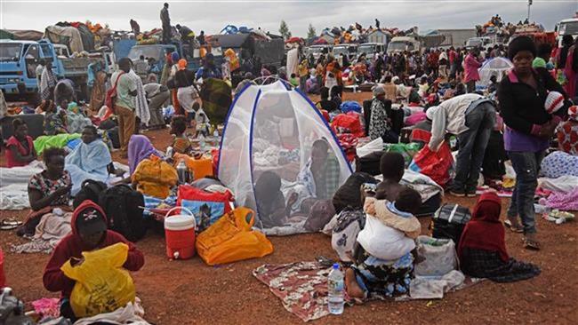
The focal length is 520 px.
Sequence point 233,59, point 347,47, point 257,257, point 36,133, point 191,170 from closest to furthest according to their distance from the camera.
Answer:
point 257,257
point 191,170
point 36,133
point 233,59
point 347,47

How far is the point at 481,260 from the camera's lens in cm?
448

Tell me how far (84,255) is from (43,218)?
3.13m

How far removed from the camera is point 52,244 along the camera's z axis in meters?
5.76

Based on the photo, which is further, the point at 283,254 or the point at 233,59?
the point at 233,59

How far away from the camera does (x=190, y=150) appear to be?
26.0ft

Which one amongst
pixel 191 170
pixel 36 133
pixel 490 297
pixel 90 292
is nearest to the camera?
pixel 90 292

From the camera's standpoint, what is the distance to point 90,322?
3299 millimetres

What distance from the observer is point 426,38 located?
142 feet

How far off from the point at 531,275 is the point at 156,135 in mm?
9587

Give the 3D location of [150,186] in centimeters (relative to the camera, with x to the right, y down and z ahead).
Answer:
(-174, 31, 652)

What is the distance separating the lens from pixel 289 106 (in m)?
6.30

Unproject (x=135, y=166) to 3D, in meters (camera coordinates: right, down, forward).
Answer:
(-2.17, 0.06, 7.33)

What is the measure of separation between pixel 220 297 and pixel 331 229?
1.69 meters

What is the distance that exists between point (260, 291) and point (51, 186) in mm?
3239

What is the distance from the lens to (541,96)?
15.5 feet

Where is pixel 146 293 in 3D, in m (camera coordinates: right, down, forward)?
(-1.24, 1.14, 4.52)

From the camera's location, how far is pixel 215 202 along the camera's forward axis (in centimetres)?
548

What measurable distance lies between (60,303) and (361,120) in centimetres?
796

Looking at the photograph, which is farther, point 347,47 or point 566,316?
point 347,47

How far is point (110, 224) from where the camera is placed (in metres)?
5.62

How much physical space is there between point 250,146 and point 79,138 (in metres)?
5.02
